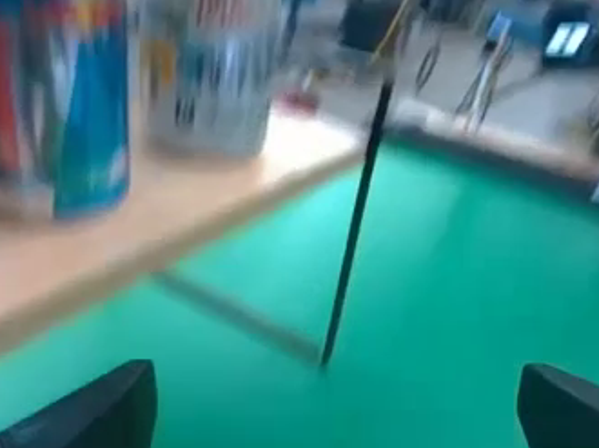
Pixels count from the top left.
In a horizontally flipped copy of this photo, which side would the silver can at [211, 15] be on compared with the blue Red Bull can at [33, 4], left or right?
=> left
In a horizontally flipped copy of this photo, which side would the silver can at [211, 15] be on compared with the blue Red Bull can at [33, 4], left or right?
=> left
